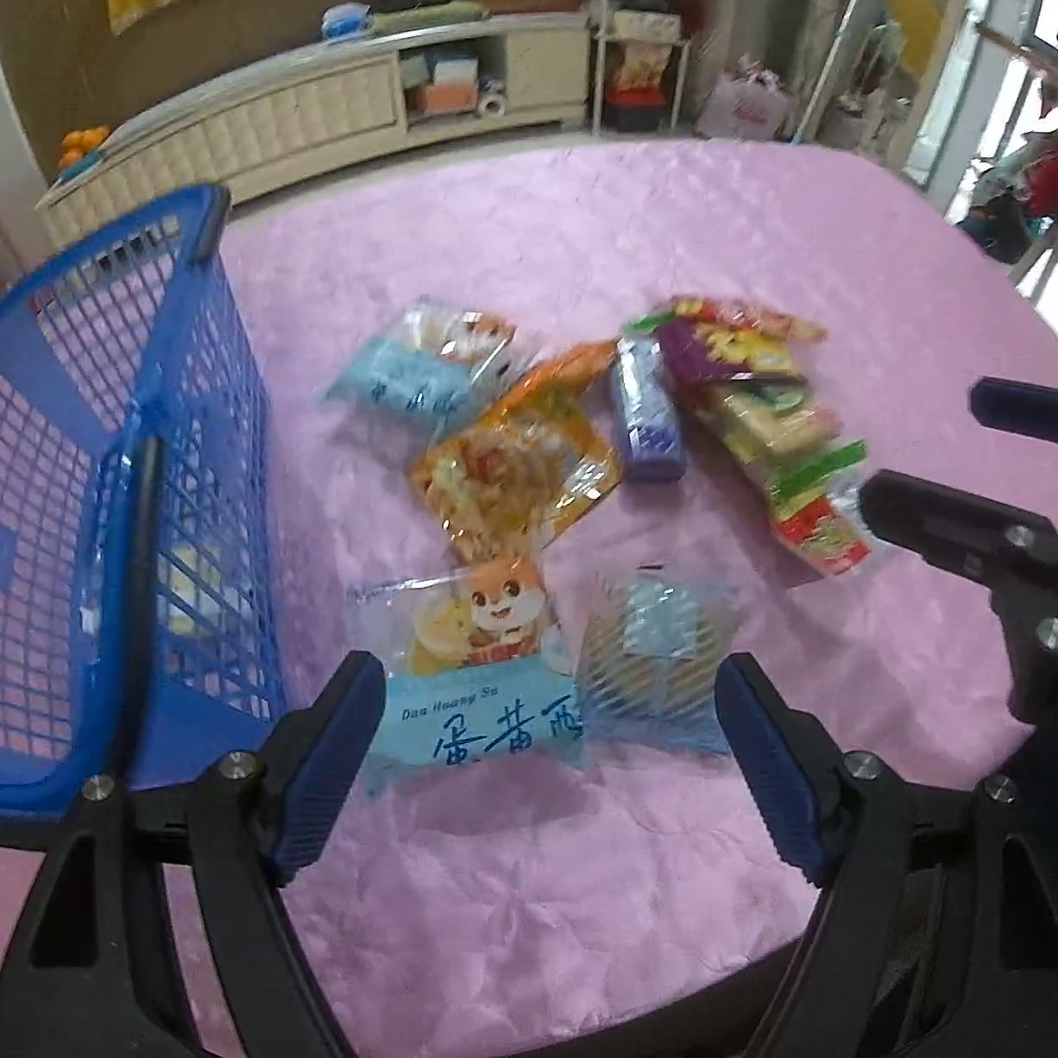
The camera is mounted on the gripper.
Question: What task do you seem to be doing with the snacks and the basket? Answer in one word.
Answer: Packing

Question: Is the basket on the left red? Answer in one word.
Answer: No

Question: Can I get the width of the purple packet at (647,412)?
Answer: 2.9 cm

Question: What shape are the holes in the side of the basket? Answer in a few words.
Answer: Small four-sided grid openings

